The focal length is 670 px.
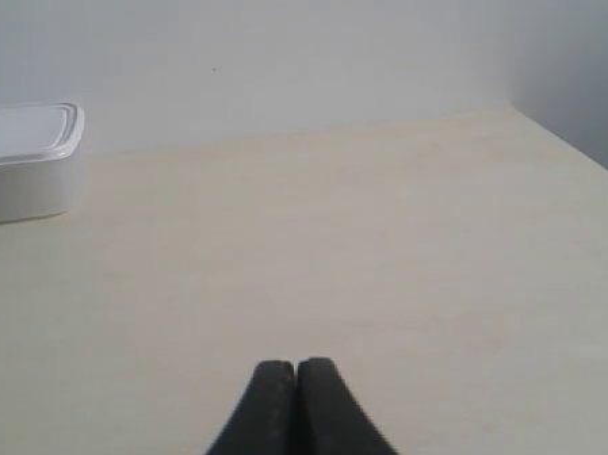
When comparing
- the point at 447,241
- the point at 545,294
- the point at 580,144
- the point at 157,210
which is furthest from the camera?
the point at 580,144

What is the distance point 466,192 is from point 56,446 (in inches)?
15.66

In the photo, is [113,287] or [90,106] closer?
[113,287]

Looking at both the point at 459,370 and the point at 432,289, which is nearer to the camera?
the point at 459,370

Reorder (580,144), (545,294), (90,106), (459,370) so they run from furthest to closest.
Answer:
(580,144)
(90,106)
(545,294)
(459,370)

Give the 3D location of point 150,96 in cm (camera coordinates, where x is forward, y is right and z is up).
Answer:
(67.4, -15.5, 13.3)

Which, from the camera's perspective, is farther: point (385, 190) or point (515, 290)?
point (385, 190)

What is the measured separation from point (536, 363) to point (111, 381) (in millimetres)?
255

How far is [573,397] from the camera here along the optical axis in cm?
38.2

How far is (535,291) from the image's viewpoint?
0.47m

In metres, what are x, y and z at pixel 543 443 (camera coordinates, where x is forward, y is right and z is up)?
(0.354, 0.124, -0.112)

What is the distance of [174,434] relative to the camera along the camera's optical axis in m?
0.36

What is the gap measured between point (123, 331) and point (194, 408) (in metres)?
0.09

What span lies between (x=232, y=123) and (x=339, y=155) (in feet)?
0.40

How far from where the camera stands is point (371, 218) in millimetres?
563

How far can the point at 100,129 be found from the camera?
680 mm

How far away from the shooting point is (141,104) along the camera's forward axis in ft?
2.22

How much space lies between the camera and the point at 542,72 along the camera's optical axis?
760 mm

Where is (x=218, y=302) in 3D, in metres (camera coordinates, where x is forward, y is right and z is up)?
(0.464, -0.060, -0.053)

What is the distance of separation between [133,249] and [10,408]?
0.17 meters

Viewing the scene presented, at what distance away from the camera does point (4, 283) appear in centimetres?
49.1

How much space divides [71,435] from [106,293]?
0.439 feet

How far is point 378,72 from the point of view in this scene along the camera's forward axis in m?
0.71
